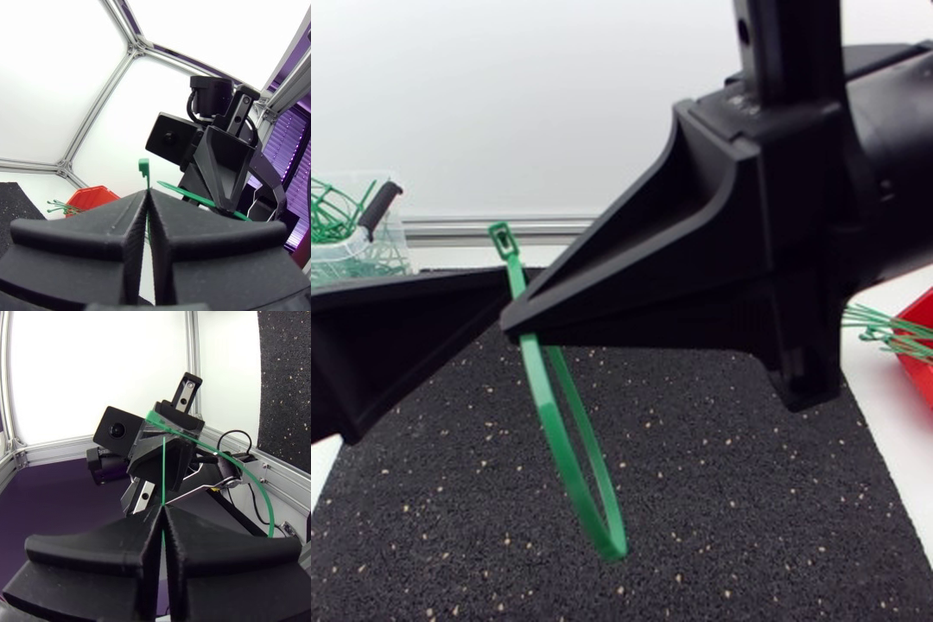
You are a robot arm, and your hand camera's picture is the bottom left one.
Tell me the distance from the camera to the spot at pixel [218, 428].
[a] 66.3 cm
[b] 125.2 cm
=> a
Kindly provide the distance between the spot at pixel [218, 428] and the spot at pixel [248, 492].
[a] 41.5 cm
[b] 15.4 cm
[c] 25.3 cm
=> c
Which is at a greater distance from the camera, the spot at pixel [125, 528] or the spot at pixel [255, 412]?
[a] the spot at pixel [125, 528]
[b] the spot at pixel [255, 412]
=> b
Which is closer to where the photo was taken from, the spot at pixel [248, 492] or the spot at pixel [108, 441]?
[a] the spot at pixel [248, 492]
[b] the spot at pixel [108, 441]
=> b
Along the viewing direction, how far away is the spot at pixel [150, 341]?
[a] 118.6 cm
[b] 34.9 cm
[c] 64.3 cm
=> c
